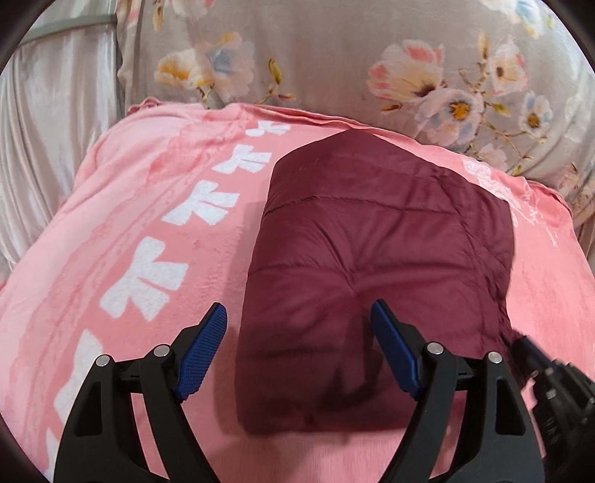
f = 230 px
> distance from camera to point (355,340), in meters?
0.110 m.
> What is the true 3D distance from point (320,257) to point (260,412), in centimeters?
10.2 cm.
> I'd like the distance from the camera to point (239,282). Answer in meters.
0.225 m.
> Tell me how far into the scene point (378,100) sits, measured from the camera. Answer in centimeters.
44.5 cm.
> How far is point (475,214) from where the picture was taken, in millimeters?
169 mm.
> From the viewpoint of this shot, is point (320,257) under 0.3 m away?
Yes.
